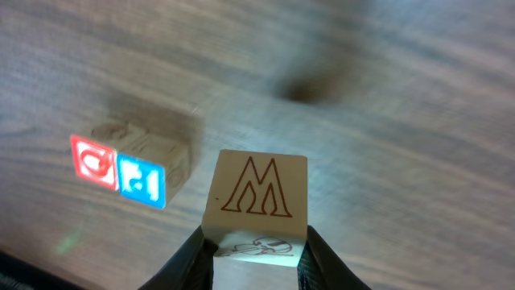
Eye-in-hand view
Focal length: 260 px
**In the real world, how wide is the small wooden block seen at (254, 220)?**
Probably around 1.3 inches.

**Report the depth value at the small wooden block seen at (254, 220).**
Somewhere near 3.2 inches.

